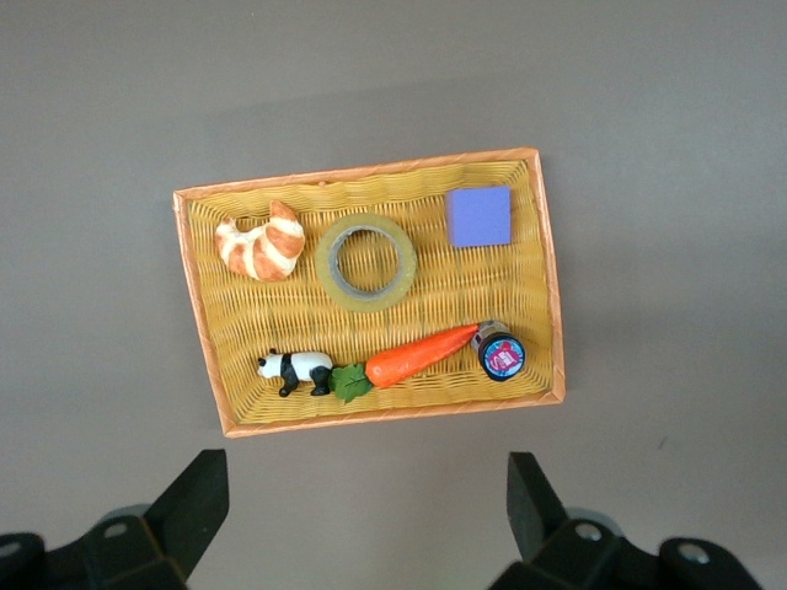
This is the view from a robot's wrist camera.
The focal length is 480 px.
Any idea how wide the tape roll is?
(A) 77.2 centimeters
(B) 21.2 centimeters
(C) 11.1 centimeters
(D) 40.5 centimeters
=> C
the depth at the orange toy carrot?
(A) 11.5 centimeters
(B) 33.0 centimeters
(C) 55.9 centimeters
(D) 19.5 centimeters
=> C
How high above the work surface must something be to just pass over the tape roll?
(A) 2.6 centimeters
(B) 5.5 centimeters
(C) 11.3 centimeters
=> B
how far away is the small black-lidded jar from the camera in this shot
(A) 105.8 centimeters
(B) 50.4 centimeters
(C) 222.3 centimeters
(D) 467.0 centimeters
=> B
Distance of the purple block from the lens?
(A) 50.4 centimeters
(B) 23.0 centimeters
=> A
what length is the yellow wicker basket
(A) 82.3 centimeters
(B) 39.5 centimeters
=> B
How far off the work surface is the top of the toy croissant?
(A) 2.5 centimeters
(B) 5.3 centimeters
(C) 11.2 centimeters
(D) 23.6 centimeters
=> B
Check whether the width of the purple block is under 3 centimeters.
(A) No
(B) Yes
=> A
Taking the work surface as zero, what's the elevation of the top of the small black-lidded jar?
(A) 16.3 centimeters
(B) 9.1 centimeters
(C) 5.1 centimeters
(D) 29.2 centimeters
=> B
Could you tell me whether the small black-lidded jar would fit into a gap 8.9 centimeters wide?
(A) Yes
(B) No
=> A
